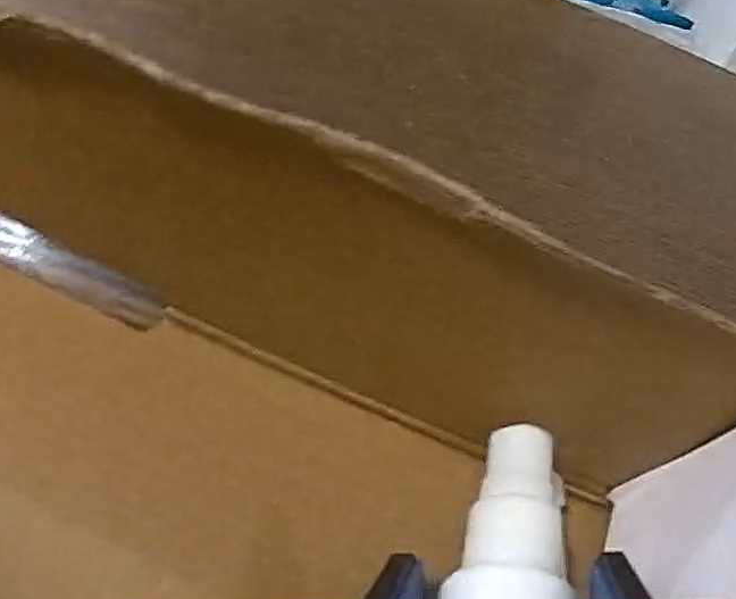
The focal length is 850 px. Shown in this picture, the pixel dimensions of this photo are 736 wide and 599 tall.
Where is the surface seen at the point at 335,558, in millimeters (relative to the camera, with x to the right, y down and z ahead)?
(-8, 54, 172)

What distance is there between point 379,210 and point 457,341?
3.5 cm

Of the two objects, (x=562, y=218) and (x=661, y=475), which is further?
(x=562, y=218)

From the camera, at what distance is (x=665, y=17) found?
1438 mm

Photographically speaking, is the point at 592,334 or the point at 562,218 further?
the point at 562,218

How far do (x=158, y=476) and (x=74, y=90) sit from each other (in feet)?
0.269

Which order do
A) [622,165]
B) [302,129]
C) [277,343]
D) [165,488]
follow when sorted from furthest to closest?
[622,165] → [277,343] → [165,488] → [302,129]

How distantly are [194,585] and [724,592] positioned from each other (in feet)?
0.332

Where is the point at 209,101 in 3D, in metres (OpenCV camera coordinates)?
(-0.030, -0.037, 0.154)

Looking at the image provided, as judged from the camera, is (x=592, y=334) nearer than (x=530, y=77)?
Yes

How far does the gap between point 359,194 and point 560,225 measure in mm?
123

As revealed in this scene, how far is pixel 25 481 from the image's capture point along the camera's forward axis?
0.543 ft

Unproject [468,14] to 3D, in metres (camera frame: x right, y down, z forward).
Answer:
(0.038, -0.119, 0.336)

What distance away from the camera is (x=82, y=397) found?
181 mm

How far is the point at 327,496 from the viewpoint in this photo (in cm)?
18.1

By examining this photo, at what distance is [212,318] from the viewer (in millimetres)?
196

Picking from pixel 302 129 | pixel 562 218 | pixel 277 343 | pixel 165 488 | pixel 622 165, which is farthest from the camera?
pixel 622 165

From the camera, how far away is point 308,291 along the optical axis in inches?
7.04

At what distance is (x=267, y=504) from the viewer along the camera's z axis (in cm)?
17.6

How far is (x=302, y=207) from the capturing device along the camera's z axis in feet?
0.539

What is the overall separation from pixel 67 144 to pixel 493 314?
0.098m

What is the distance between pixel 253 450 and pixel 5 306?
0.071 metres

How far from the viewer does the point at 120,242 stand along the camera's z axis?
0.620ft
